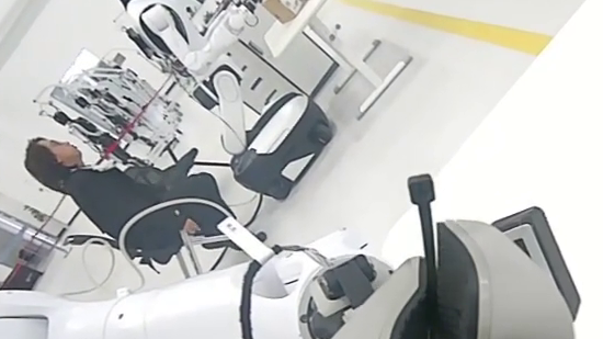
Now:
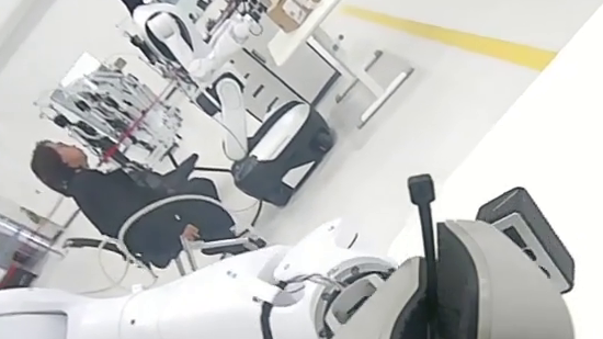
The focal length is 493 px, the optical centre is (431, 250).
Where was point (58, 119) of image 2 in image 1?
[58, 116]
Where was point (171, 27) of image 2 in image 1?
[165, 20]
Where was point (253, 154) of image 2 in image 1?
[252, 147]
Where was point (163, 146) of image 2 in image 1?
[164, 141]
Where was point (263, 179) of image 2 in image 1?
[263, 172]
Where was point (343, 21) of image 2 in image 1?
[340, 10]
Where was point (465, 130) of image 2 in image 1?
[465, 119]
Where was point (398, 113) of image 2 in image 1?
[397, 103]
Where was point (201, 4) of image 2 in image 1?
out of view
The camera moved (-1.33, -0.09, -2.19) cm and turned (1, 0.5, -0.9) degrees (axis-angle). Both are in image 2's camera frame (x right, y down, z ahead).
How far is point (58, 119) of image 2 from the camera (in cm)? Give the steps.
In image 1: (58, 116)
Lens distortion: small
With the camera's turn undone = (58, 116) rotated by (-1, -0.5, 0.9) degrees = (55, 118)
Disparity in x = 55 - 58 = -3 px, too small to triangulate
Estimated depth ≈ 520.6 cm
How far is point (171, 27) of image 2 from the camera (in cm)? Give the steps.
In image 1: (165, 20)
Lens distortion: small
With the camera's turn undone = (165, 20) rotated by (-1, -0.5, 0.9) degrees = (165, 25)
Disparity in x = 165 - 171 = -6 px, too small to triangulate
Estimated depth ≈ 252.8 cm
